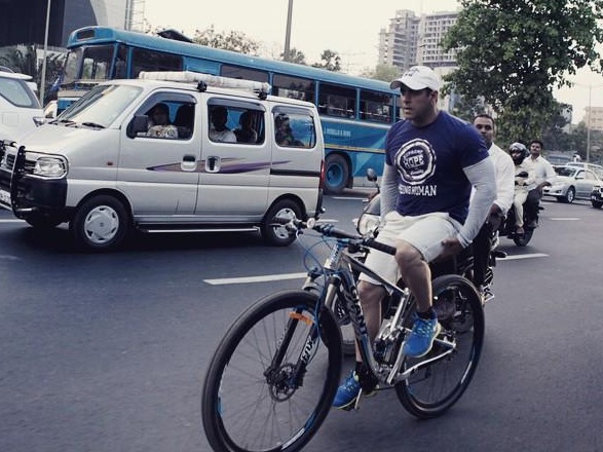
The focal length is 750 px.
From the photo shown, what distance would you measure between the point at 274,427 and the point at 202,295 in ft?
11.0

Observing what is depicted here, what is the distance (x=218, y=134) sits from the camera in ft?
29.1

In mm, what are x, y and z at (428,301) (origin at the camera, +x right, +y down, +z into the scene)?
(636, 377, 3751)

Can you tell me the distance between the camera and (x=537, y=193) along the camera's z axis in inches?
490

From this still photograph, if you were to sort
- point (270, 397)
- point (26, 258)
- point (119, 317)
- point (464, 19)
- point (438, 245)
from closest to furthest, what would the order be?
point (270, 397)
point (438, 245)
point (119, 317)
point (26, 258)
point (464, 19)

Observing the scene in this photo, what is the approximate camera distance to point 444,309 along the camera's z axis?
4.06m

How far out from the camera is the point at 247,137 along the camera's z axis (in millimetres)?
9244

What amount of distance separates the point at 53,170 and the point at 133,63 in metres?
7.44

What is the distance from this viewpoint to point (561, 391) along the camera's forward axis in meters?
4.67

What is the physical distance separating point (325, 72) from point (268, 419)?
16.2m

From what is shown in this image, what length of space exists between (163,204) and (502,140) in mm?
24158

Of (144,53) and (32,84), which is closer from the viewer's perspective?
(32,84)

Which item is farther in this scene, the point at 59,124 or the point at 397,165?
the point at 59,124

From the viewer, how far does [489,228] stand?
620 centimetres

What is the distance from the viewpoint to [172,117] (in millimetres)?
8548

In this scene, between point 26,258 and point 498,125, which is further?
point 498,125

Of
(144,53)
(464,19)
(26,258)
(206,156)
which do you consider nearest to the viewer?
(26,258)

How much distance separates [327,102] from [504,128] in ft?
45.0

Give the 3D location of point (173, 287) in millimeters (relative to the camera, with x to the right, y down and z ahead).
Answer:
(-1149, 547, 6692)

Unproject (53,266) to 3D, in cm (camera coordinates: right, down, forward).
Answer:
(-233, 38, 703)

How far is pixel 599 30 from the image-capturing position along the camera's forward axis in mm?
29073

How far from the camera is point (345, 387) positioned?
359 cm

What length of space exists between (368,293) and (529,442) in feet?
3.65
